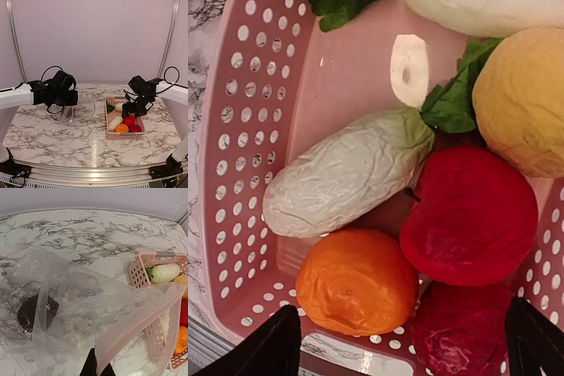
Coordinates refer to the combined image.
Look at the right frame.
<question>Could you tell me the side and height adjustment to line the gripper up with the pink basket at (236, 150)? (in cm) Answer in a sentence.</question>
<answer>The alignment correction needed for the pink basket at (236, 150) in the gripper's frame is 9.4 centimetres to the left and 4.1 centimetres up.</answer>
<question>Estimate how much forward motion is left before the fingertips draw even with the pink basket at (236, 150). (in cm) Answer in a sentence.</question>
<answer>Looking down the gripper's axis, the fingertips are behind the pink basket at (236, 150) by 7.4 centimetres.</answer>
